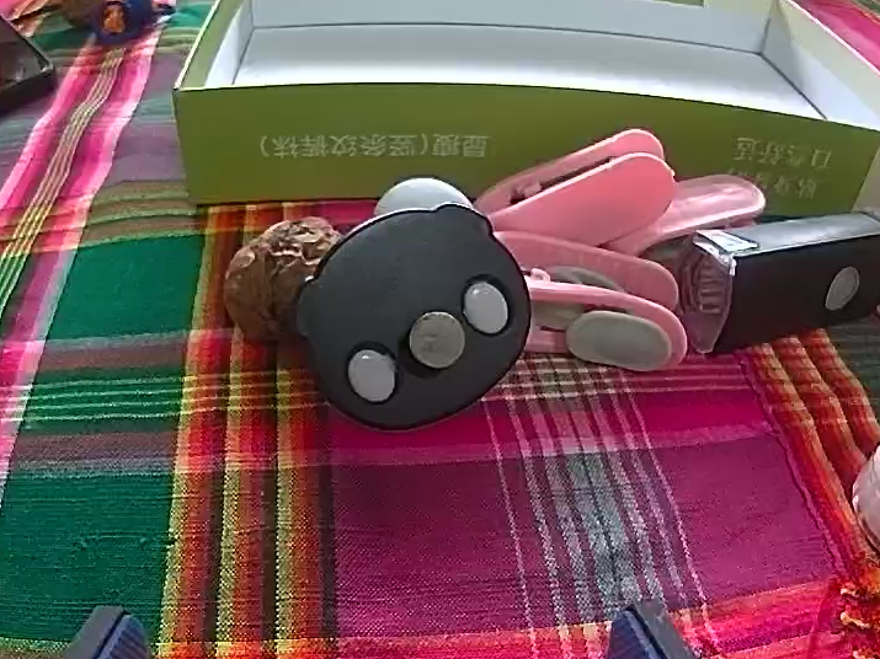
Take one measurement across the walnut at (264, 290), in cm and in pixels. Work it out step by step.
True span ≈ 2.8 cm
Edges: (243, 333), (302, 218)
Span in pixels = √((302 − 243)² + (333 − 218)²) = 129 px
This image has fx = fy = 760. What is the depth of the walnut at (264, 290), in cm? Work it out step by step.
Distance from the camera = focal length × true span / span in pixels = 760 × 2.8 / 129 = 16.5 cm
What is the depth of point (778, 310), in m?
0.16
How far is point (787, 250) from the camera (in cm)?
15.0
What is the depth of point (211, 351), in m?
0.17
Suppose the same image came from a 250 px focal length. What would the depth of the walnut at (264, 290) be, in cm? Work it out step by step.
Distance from the camera = focal length × true span / span in pixels = 250 × 2.8 / 129 = 5.4 cm
